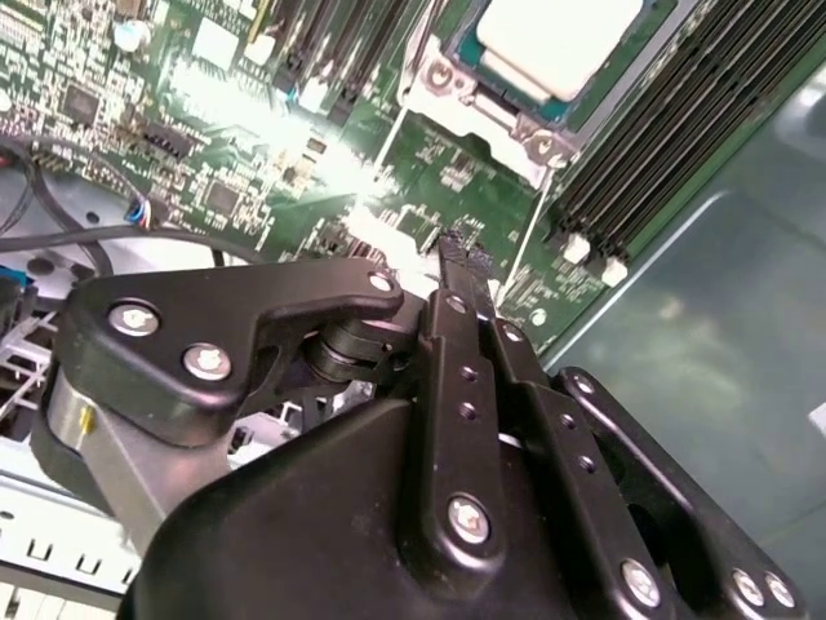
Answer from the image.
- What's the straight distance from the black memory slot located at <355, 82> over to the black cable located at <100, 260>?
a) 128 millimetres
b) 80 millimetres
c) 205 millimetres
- a) 128 millimetres
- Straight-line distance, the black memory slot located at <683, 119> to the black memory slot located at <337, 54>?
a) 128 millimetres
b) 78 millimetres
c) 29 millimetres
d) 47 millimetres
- a) 128 millimetres
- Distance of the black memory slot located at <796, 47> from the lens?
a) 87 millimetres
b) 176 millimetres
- b) 176 millimetres
